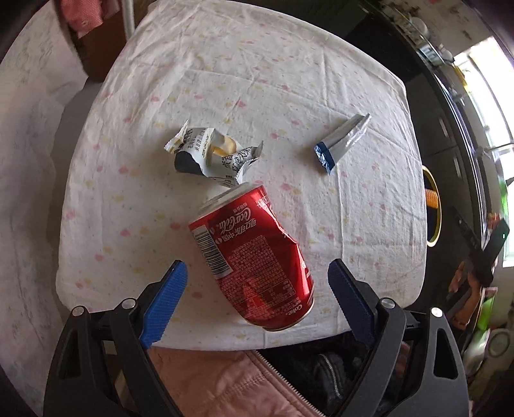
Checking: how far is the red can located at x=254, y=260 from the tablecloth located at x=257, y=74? 23.2 centimeters
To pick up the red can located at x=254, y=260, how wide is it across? 6.3 centimeters
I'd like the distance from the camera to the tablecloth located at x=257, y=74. 21.7 centimeters
